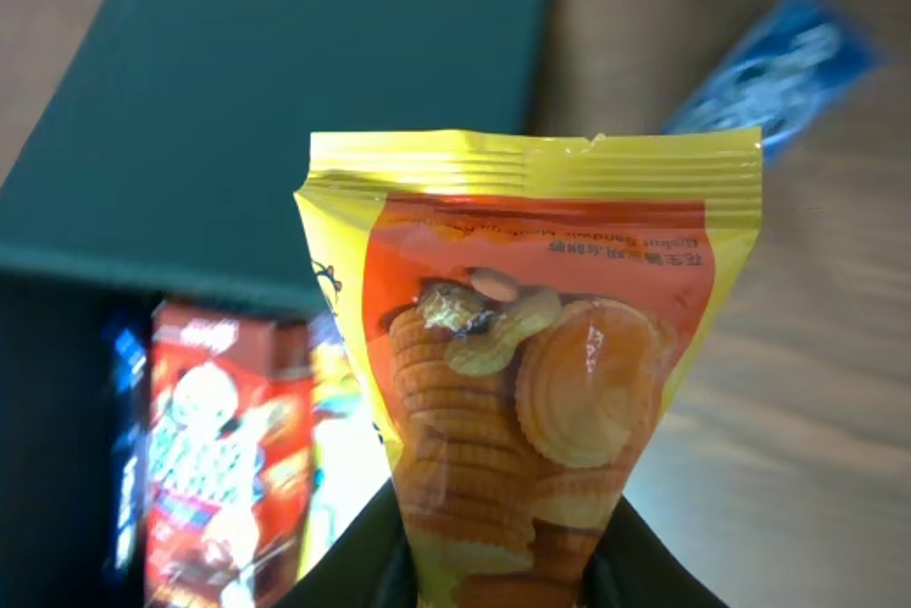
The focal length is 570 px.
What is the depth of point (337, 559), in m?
0.062
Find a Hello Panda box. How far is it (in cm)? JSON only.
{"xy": [230, 401], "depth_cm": 23.5}
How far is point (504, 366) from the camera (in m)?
0.068
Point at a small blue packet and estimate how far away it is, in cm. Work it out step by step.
Pixel: (803, 57)
Endpoints: (732, 51), (803, 127)
Apparent size = sqrt((803 - 732)**2 + (127 - 51)**2) = 104 px
True size ~ 3.7 cm
Distance = focal length * true size / apparent size = 570 * 3.7 / 104 = 20.3 cm
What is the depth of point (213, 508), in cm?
24.2
